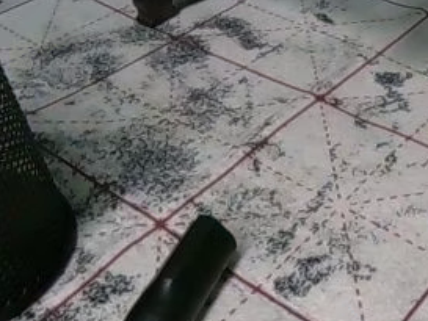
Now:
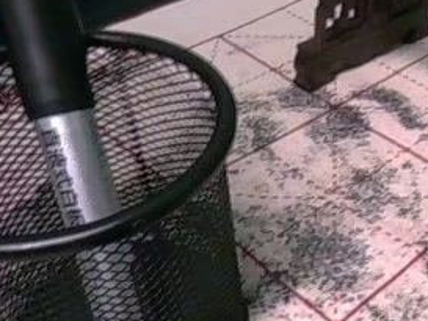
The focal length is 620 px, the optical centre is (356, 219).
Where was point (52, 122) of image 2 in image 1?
out of view
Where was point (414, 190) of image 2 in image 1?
[247, 101]
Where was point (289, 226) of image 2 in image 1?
[122, 144]
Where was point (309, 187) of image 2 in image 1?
[145, 108]
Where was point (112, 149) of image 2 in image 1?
out of view
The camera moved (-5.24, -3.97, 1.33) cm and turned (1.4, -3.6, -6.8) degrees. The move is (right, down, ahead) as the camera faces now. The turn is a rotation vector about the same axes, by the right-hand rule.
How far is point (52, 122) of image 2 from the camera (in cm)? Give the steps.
In image 1: out of view, so can't triangulate
Estimated depth ~ 16.9 cm
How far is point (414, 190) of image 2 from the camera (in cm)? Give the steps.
In image 1: (247, 101)
Lens distortion: small
Corrected for the turn = (247, 101) rotated by (-1.4, 3.6, 6.8) degrees = (301, 108)
Disparity in x = 301 - 414 = -113 px
Pixels from centre = 301 - 356 = -55 px
Depth = (focal length * move right - pixels from centre * move ahead) / disparity = (620 * (-5.24) - (-55) * 1.33) / (-113) = (-3248.8 - (-73.15)) / (-113) = -3175.65 / (-113) = 28.1 cm
